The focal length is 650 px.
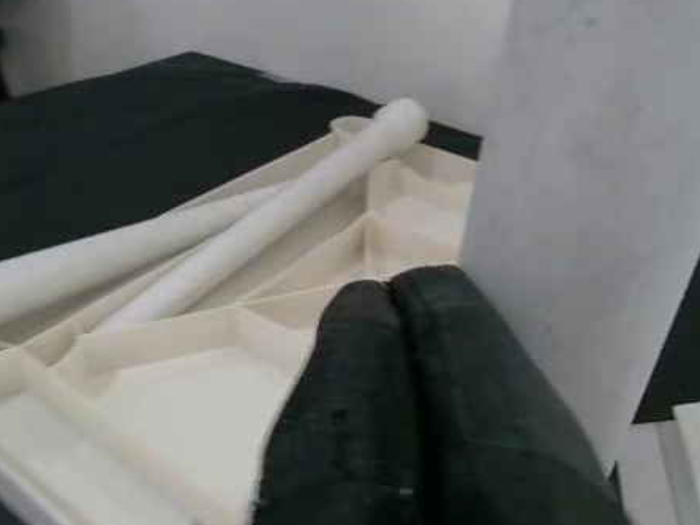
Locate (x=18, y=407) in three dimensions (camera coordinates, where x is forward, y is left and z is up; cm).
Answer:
(36.4, 18.7, -8.1)

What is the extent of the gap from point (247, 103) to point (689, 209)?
0.740 metres

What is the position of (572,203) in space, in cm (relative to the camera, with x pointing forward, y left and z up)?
(8.0, -2.8, 0.7)

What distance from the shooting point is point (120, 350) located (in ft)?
1.301

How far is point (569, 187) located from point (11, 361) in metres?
0.367

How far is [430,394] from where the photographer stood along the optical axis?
69 mm

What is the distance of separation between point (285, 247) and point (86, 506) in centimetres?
23.7

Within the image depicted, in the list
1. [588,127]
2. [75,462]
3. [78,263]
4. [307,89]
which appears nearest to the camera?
[588,127]

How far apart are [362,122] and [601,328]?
55.1 centimetres

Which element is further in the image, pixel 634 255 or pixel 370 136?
pixel 370 136

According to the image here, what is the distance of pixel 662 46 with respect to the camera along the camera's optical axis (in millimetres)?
69

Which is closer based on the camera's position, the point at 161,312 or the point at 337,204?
the point at 161,312

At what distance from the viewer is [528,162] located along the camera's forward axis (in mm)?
82

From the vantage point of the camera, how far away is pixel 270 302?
1.440 feet

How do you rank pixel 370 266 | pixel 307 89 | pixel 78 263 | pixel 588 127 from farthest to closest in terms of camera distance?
pixel 307 89 → pixel 370 266 → pixel 78 263 → pixel 588 127

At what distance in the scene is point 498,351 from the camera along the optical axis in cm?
7.2

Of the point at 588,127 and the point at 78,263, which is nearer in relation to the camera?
the point at 588,127

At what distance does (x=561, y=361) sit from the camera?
9.3 centimetres

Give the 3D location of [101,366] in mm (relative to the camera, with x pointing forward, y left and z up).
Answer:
(389, 149, -63)

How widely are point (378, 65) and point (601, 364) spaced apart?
2.619 ft

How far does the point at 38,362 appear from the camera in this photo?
37.4 cm

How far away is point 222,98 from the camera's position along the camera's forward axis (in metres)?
0.780
